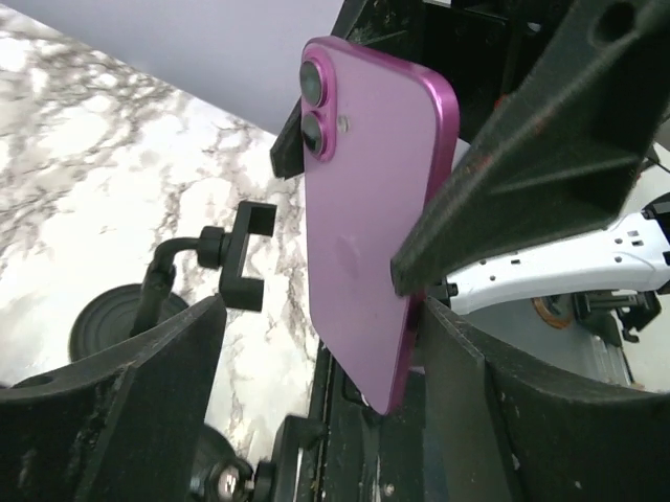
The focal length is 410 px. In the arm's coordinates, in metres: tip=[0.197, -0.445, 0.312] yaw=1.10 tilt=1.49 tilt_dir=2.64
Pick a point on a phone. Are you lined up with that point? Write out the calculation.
Phone: pixel (380, 122)
Where the gripper would land, going straight down: (320, 307)
Offset right in the picture ≈ -0.010 m (measured in the arm's xy plane; from this camera angle, the point appears right of the landing spot)
Offset up in the picture ≈ 0.027 m
Picture right, in the arm's axes = (cos(yaw), sin(yaw)) = (cos(1.10), sin(1.10)) = (0.454, 0.891)
Picture up, in the arm's axes = (-sin(yaw), cos(yaw)) = (-0.891, 0.454)
Move = offset right × picture right + offset up × picture up = -0.010 × (0.454, 0.891) + 0.027 × (-0.891, 0.454) = (-0.029, 0.003) m
New position = tip + move = (0.197, -0.445) + (-0.029, 0.003) = (0.168, -0.442) m
Length of the move = √((-0.029)² + 0.003²) = 0.029 m
Lined up (within 0.02 m)? 0.029 ≥ 0.02, so no
